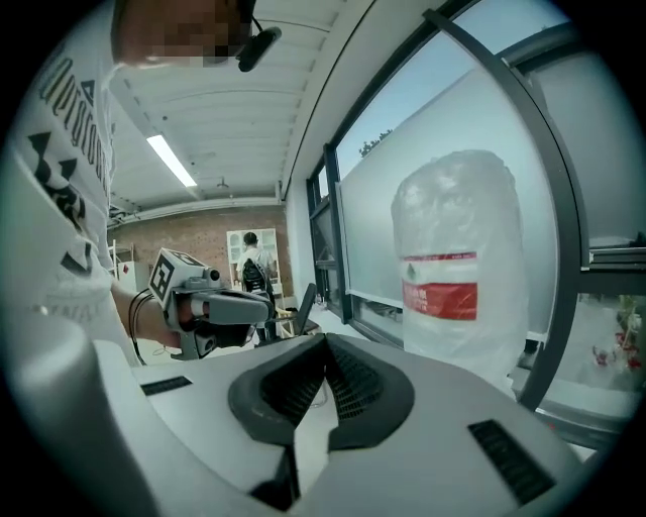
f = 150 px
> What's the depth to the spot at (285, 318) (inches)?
54.7 inches
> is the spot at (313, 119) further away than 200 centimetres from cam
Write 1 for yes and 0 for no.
0
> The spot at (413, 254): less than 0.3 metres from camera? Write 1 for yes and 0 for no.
1
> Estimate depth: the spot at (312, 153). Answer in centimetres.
188.1 centimetres
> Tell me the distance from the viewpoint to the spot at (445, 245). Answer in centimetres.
18.7 centimetres
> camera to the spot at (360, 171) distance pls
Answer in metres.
1.272 metres
